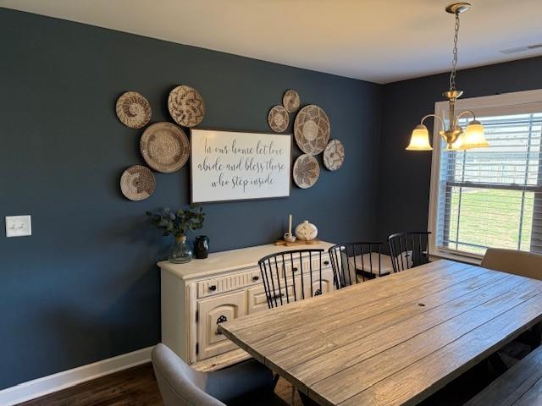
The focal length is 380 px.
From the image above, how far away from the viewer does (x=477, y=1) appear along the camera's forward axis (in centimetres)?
198

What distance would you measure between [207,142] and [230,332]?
166 cm

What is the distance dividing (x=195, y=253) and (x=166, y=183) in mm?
567

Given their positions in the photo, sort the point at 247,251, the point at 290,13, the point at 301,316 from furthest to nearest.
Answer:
the point at 247,251 → the point at 290,13 → the point at 301,316

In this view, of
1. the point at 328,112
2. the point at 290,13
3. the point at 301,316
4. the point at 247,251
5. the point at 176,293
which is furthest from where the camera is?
the point at 328,112

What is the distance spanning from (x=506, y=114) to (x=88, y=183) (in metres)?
3.34

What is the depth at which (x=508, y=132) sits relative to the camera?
3.26 m

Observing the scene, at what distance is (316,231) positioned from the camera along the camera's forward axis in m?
3.49

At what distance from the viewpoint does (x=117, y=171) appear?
103 inches

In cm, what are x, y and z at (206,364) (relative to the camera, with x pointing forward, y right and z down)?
(261, -44, 111)

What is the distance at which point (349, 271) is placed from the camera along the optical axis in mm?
2666

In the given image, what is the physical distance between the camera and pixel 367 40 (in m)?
2.64

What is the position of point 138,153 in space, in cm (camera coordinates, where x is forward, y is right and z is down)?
(267, -93, -35)

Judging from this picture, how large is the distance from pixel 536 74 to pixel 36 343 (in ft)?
13.5

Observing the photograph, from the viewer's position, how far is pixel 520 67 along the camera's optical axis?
3.11m

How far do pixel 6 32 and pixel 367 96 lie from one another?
317 cm

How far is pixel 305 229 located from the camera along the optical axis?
345 cm

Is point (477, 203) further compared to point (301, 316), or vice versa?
point (477, 203)

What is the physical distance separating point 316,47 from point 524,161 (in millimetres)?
1982

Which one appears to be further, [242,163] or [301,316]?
[242,163]

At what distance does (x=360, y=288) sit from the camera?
7.31 ft

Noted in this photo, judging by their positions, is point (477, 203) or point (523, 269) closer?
point (523, 269)

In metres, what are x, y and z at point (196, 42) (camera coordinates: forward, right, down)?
(2.76, -0.54, -1.16)
